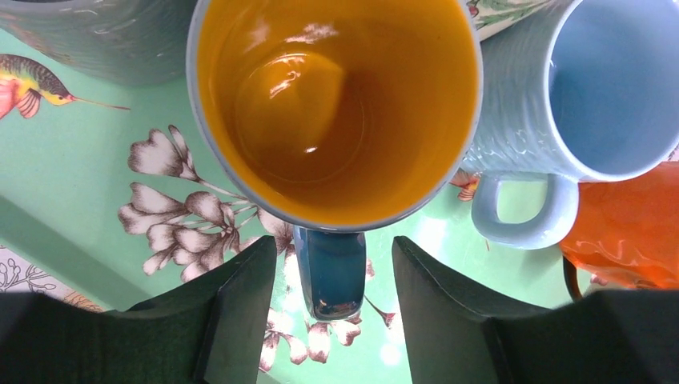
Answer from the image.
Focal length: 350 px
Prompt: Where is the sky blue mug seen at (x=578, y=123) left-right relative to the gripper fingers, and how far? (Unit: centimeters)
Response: right: 15.4 centimeters

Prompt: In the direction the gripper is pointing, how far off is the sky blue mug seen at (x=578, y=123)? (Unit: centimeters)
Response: 9.4 centimeters

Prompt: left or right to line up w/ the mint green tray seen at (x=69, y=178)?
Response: left

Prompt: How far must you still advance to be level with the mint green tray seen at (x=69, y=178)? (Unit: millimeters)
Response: 42 millimeters

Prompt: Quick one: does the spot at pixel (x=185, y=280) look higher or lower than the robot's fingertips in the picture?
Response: lower

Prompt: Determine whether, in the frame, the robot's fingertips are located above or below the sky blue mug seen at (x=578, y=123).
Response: below

